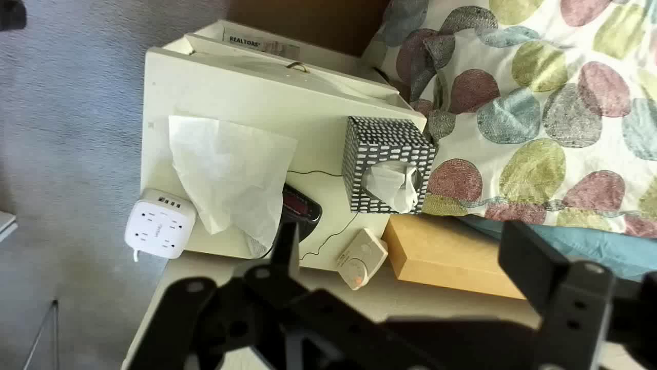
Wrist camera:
1. Give an estimate of the distance between the white rectangular nightstand @ (315, 141) and the thin white paper napkin @ (230, 172). (Unit: cm)
15.7
2. The white rectangular nightstand @ (315, 141) — depth? (Unit: cm)
64.9
3. So how far away from us is the thin white paper napkin @ (230, 172) in this picture? (Unit: cm)
65.1
4. Point (163, 37) vs point (342, 160): how much deeper into the scene is the first? (Unit: cm)
51.0
5. Find the distance between point (372, 16) and the camera. (Unit: cm)
120.3
6. please estimate depth for point (499, 313)
(Unit: cm)
80.1
